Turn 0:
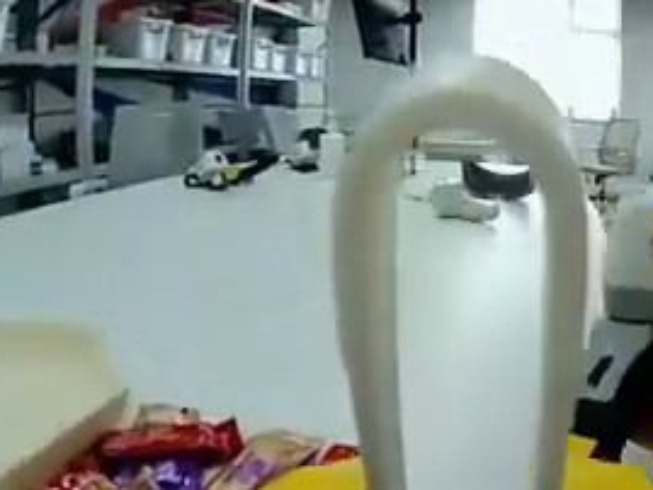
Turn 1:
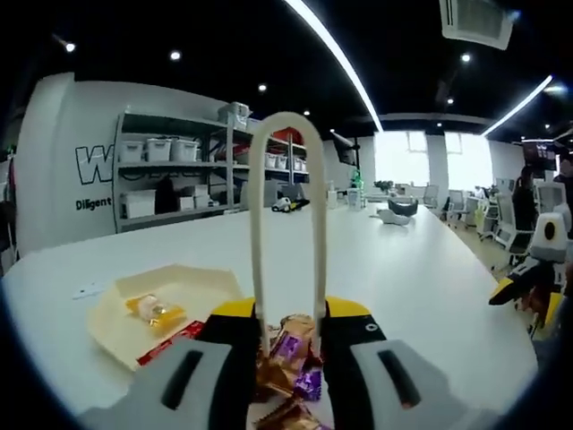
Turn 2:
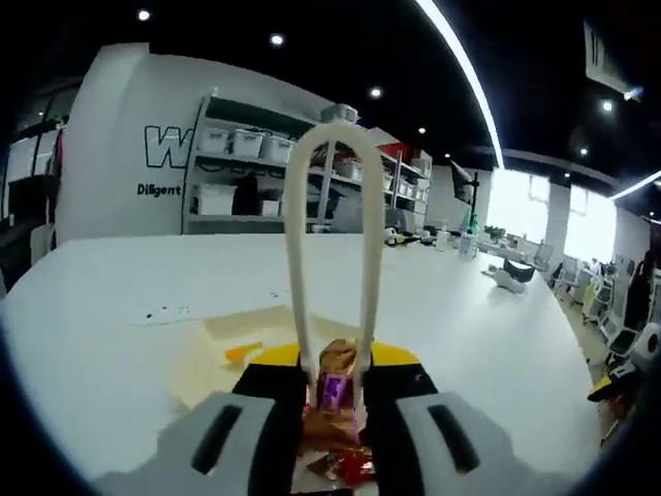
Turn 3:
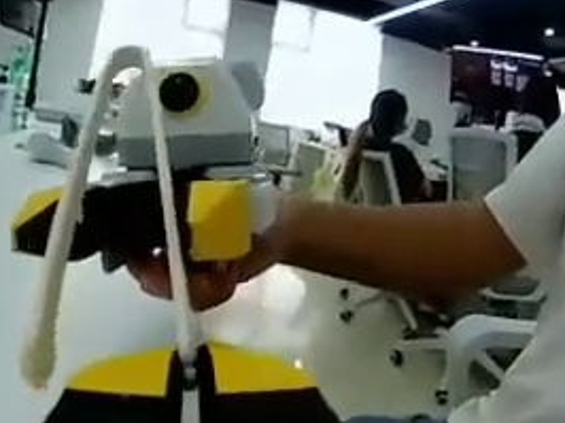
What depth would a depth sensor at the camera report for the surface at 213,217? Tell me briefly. Depth: 13.2 cm.
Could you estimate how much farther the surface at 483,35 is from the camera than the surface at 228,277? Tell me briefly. It's 502.0 cm deeper.
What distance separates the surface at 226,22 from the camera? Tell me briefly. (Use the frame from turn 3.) That's 545.9 cm.
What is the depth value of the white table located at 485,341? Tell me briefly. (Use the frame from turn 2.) The white table located at 485,341 sits about 27.6 cm away.
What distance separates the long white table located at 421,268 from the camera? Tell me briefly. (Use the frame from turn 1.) 27.8 cm from the camera.
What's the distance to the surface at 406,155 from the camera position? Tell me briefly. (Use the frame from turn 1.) Its depth is about 460.4 cm.
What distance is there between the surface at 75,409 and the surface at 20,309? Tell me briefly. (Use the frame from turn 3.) About 22.4 cm apart.
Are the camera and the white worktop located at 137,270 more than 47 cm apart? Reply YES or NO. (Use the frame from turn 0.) YES
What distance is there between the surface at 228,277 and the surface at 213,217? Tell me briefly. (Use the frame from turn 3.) My estimate is 13.5 cm.
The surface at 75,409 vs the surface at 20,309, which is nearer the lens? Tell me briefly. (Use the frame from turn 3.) The surface at 75,409, it seems.
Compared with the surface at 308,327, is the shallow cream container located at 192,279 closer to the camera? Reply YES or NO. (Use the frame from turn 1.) NO
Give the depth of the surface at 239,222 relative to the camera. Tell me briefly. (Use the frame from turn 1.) Roughly 83.8 cm from the viewpoint.
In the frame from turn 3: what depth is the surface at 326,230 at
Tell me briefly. I'd say 34.8 cm.
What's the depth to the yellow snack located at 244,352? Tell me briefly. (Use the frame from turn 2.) 19.1 cm or so.
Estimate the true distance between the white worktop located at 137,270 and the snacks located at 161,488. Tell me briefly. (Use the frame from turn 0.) About 42.9 cm, straight-line.
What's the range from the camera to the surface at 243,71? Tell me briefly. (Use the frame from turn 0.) It's roughly 346.8 cm from the lens.
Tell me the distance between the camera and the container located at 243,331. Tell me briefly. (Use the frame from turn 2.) It's about 23.6 cm away.
